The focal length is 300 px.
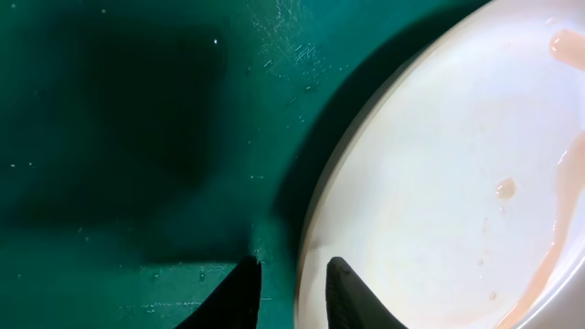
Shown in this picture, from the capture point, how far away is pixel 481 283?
0.140 metres

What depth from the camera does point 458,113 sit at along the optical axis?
0.103 meters

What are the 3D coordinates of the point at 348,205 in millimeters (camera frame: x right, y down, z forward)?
(18, 13, 100)

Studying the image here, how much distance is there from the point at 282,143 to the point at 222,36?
3.4 cm

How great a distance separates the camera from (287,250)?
0.105m

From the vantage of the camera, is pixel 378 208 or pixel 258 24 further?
pixel 378 208

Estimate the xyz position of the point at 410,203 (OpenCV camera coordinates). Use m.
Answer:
(0.043, 0.014, 0.109)

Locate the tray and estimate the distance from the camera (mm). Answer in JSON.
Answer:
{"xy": [420, 183], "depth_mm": 107}

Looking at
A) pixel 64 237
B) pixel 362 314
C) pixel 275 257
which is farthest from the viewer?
pixel 275 257

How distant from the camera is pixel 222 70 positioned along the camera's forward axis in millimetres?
80

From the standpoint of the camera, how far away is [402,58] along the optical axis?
0.093 metres

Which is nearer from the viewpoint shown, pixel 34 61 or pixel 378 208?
pixel 34 61

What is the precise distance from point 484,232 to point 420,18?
0.310ft

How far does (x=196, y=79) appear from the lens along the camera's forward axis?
0.259 ft

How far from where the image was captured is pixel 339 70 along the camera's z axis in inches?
3.53

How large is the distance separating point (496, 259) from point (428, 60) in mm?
104

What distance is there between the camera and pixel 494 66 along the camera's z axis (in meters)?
0.101
